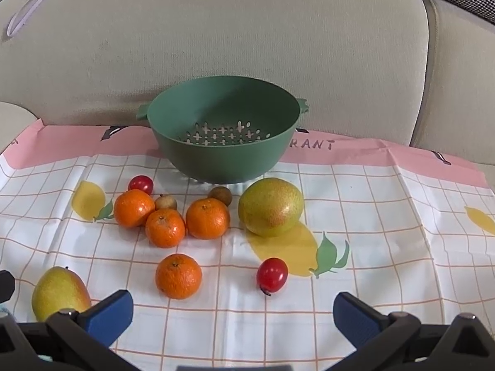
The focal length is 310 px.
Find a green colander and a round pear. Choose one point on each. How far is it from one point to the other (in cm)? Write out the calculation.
Green colander: at (224, 136), depth ≈ 47.1 cm
Round pear: at (271, 207), depth ≈ 31.2 cm
Gap across the image ≈ 12.8 cm
Depth gap = 47.1 − 31.2 = 15.9 cm
Straight-line distance = √(gap across the image² + depth gap²) = √(12.8² + 15.9²) = 20.4 cm
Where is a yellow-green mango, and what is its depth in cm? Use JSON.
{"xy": [59, 292], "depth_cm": 25.1}
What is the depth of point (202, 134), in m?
0.472
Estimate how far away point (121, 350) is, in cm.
27.4
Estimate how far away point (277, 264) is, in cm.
30.4
